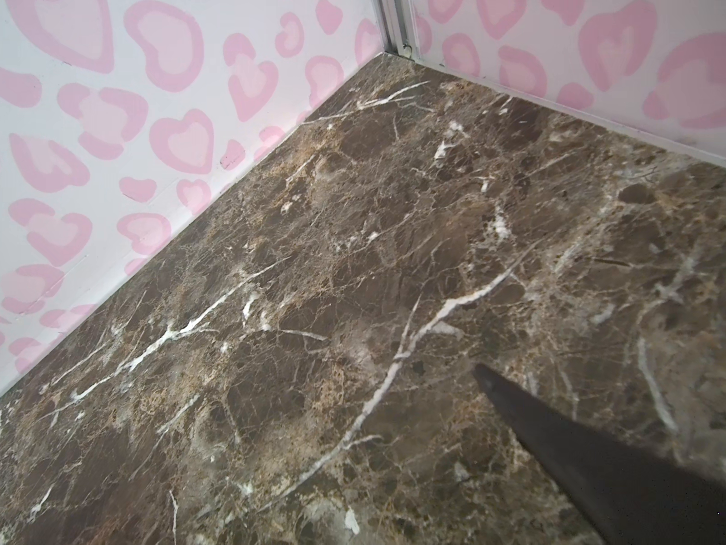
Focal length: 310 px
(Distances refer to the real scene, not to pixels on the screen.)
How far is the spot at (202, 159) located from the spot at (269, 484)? 38.2cm
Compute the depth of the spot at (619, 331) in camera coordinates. 19.8cm
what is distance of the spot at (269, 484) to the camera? 21.5cm
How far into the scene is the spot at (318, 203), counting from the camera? 34.8cm
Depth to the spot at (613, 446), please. 6.5cm
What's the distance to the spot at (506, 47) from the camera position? 34.0cm
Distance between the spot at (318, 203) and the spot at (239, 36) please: 21.4cm
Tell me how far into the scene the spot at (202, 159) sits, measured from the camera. 40.5cm
